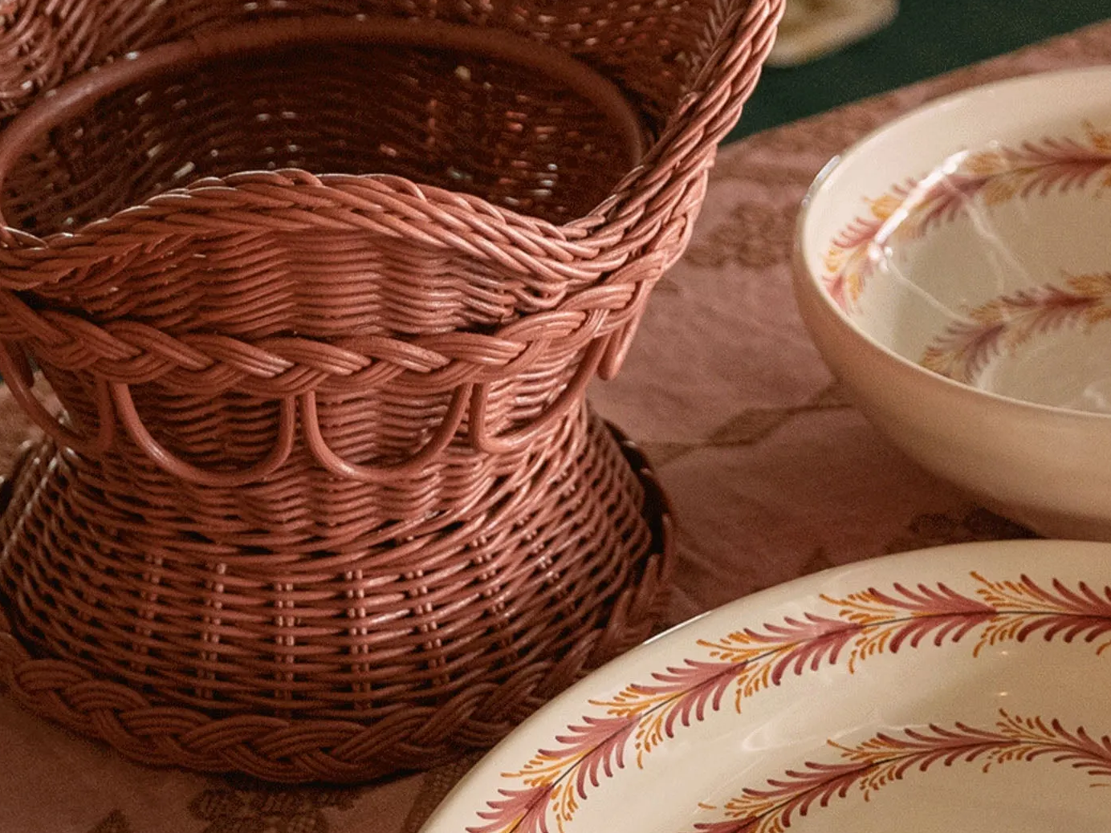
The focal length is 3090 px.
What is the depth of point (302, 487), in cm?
96.7
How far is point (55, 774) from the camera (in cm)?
104.2
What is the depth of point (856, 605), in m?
1.010
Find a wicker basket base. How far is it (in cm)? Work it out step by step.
Position in the image: (304, 737)
Opposite edges: (21, 700), (656, 620)
Span in the image = sqrt((656 - 21)^2 + (700 - 620)^2) = 640 px
Physical span ≈ 21.1 cm
Distance = focal length * physical span / span in the image = 3090 * 21.1 / 640 = 101.9 cm
